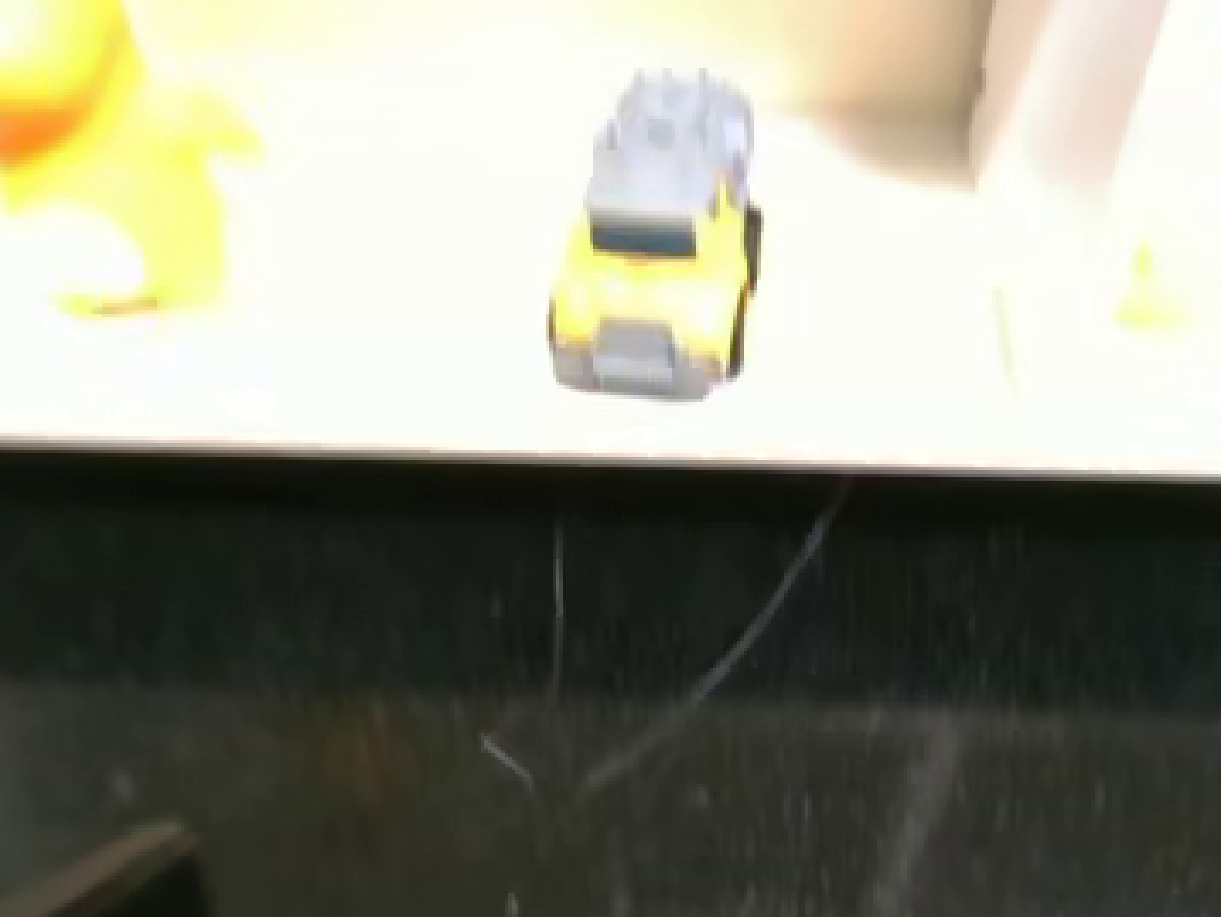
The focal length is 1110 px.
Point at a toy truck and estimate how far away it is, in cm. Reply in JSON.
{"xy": [653, 288], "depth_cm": 32.6}
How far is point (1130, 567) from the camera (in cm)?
43.7
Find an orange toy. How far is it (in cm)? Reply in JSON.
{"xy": [1, 32], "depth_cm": 28.4}
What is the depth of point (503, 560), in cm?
43.8
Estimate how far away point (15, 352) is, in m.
0.37
